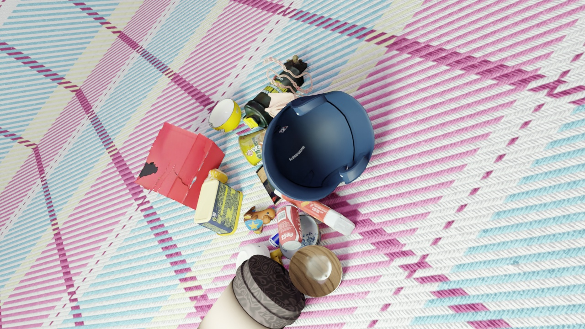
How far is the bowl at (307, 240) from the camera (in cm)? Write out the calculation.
Opposite edges: (314, 219), (286, 258)
True size across the line of sight: about 11.5 cm
Size in the image = sqrt((314 - 286)^2 + (258 - 219)^2) = 48 px
Focal length: about 420 px
Depth = focal length * true size / size in the image = 420 * 11.5 / 48 = 100.6 cm
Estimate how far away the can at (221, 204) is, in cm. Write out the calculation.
Opposite edges: (224, 183), (212, 231)
True size across the line of sight: about 14.1 cm
Size in the image = sqrt((224 - 212)^2 + (231 - 183)^2) = 49 px
Depth = focal length * true size / size in the image = 420 * 14.1 / 49 = 120.9 cm
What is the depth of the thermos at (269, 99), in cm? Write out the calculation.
Opposite edges: (306, 63), (247, 125)
True size across the line of sight: about 25.9 cm
Size in the image = sqrt((306 - 247)^2 + (125 - 63)^2) = 86 px
Depth = focal length * true size / size in the image = 420 * 25.9 / 86 = 126.5 cm
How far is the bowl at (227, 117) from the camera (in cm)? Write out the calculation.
Opposite edges: (227, 98), (227, 132)
True size across the line of sight: about 11.6 cm
Size in the image = 132 - 98 = 34 px
Depth = focal length * true size / size in the image = 420 * 11.6 / 34 = 143.3 cm
